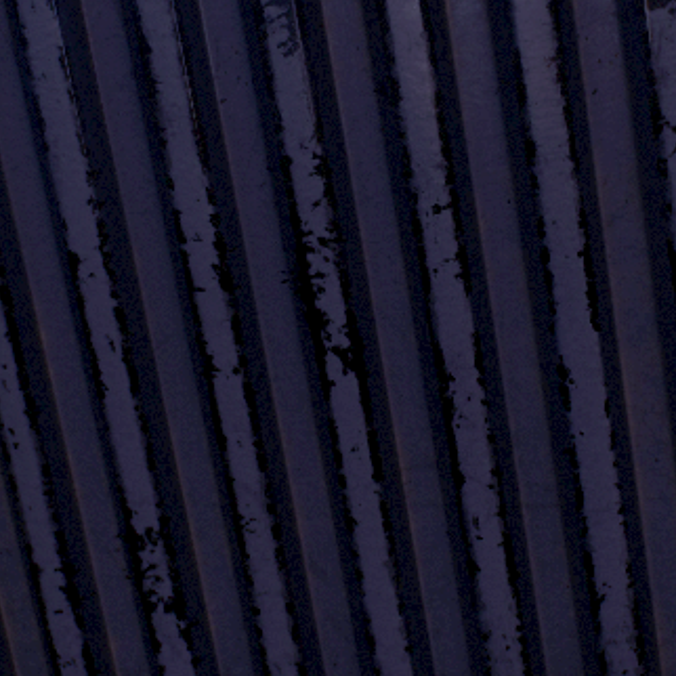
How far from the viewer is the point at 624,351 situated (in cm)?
154

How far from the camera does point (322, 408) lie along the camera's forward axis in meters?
1.70

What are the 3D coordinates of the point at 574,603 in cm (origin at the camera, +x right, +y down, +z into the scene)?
(59, 64, 175)

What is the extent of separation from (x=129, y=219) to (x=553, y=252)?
102cm

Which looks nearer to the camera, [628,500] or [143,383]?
[628,500]

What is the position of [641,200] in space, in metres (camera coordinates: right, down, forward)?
(0.69, -0.31, 1.43)

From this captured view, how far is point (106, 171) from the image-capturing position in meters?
1.64

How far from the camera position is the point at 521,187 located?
146cm

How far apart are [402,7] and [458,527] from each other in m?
1.24

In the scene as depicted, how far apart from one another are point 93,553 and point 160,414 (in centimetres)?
43

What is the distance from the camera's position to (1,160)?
66.7 inches

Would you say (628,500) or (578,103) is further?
(628,500)

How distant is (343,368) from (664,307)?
0.76 meters

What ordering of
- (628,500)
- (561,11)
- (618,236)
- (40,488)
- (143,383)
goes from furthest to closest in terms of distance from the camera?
(40,488) > (143,383) > (628,500) > (618,236) > (561,11)

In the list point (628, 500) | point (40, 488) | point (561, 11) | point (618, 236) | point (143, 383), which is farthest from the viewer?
point (40, 488)

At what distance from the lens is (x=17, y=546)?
200 cm

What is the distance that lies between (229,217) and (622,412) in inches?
40.9

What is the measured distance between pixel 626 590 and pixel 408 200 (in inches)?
42.2

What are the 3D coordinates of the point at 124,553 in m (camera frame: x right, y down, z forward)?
(-0.53, 0.53, 1.94)

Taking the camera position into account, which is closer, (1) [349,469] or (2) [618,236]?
(2) [618,236]

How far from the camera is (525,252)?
1510mm

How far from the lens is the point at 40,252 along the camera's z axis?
1.75m

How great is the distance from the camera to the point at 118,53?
5.13 feet
